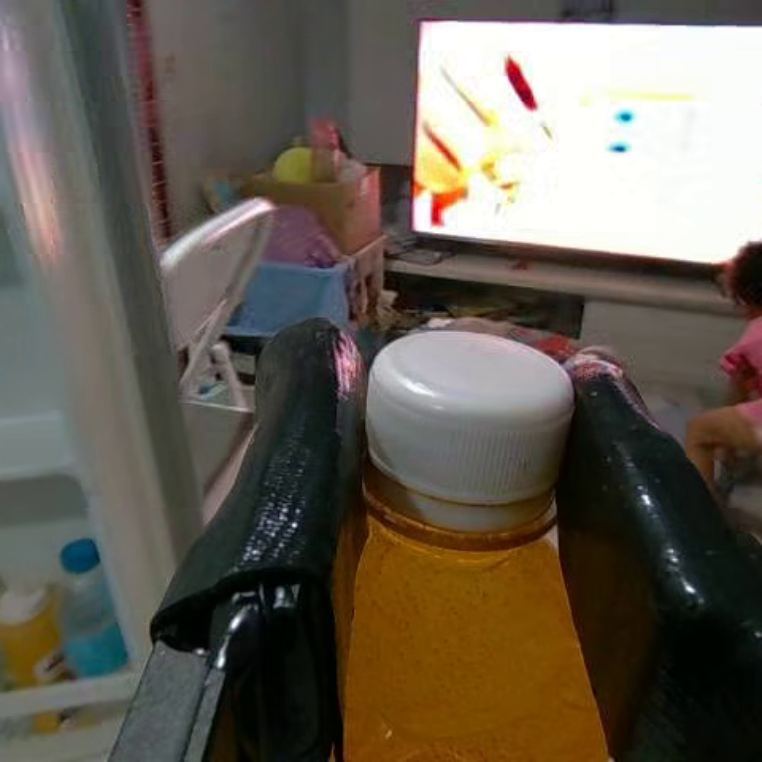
Q: Reading across the image the way English is read, which one comes later, the white cap at x=467, y=408 or the bottle at x=94, y=642?
A: The white cap
Q: Considering only the bottle at x=94, y=642 and the white cap at x=467, y=408, is the bottle at x=94, y=642 in the foreground or the background?
A: The background
Q: If you removed whichever of the bottle at x=94, y=642 or the white cap at x=467, y=408 is further left in the image, which would remain?
A: The white cap
Q: If you moved straight from the lens to each object at the same pace, which trip, to the white cap at x=467, y=408 or the bottle at x=94, y=642, would be quicker?
A: The white cap
